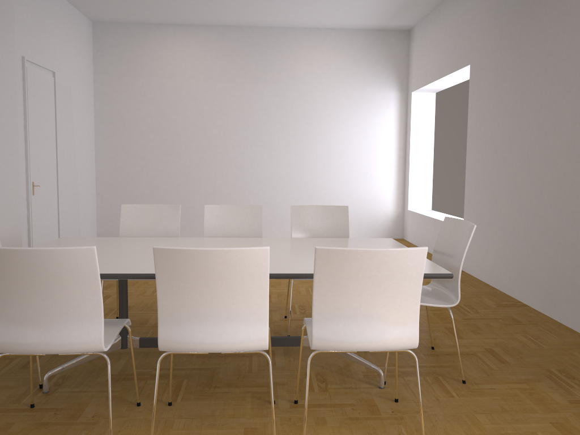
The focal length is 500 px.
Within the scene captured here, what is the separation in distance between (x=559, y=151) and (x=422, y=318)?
1.77 meters

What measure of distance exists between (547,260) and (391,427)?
259 centimetres

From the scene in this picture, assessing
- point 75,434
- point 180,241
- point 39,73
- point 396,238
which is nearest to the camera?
point 75,434

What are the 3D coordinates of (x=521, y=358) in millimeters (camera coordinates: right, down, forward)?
(1528, 1003, 3317)

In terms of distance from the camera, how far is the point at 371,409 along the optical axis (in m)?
2.61

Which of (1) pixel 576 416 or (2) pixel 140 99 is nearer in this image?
(1) pixel 576 416

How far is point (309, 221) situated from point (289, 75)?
4812 millimetres

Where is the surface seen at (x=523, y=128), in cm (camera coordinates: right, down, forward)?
(218, -73, 469)

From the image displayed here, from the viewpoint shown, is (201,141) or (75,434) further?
(201,141)

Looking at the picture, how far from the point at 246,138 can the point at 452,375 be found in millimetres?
6003

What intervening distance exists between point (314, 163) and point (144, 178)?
2839mm

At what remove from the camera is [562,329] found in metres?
3.91

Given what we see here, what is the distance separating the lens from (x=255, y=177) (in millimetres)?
8434

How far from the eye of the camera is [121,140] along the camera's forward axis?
8.26 meters

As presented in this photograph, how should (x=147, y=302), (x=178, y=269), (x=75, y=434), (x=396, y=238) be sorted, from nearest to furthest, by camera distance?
(x=178, y=269), (x=75, y=434), (x=147, y=302), (x=396, y=238)

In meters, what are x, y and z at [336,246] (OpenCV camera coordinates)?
(0.31, 0.26, 3.33)

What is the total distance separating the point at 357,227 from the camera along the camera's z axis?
8603 millimetres

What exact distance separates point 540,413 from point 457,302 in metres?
0.68

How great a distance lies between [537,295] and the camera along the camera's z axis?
14.5 feet

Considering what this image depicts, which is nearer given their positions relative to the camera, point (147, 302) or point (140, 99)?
point (147, 302)

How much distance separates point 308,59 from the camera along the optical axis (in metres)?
8.31

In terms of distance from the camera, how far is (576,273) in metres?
3.89

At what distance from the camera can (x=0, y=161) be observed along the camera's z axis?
496 cm
